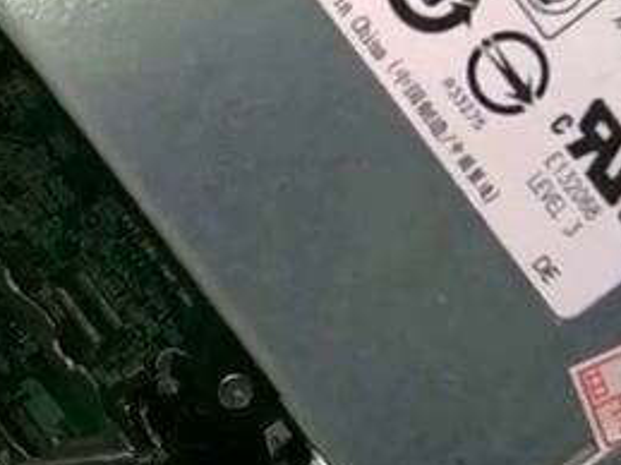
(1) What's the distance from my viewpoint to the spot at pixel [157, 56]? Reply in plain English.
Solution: The picture puts the spot at pixel [157, 56] at a depth of 64 mm.
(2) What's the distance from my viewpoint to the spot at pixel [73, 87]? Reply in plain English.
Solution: The picture puts the spot at pixel [73, 87] at a depth of 64 mm.
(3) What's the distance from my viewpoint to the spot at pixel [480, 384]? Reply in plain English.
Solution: The picture puts the spot at pixel [480, 384] at a depth of 71 mm.
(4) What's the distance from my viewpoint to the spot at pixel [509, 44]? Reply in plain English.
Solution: The picture puts the spot at pixel [509, 44] at a depth of 69 mm.
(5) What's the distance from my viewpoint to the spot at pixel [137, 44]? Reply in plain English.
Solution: The picture puts the spot at pixel [137, 44] at a depth of 64 mm.
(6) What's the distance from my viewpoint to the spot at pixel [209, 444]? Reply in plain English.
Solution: The picture puts the spot at pixel [209, 444] at a depth of 144 mm.
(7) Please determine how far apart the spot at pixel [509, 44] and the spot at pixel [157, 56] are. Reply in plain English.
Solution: The spot at pixel [157, 56] lies at a distance from the spot at pixel [509, 44] of about 25 mm.
